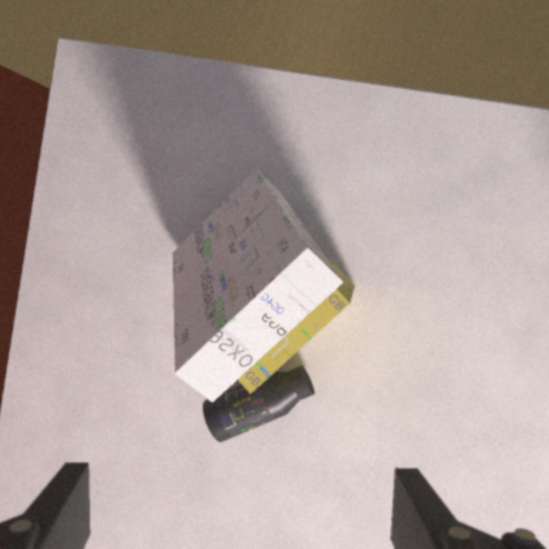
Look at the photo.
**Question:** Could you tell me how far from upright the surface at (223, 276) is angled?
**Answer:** ~27°

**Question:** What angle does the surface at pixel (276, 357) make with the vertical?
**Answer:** ~90°

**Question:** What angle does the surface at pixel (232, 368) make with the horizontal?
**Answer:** ~27°

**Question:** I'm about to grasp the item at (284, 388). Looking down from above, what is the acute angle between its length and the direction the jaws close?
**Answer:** ~27°

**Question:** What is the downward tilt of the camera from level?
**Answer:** ~80°

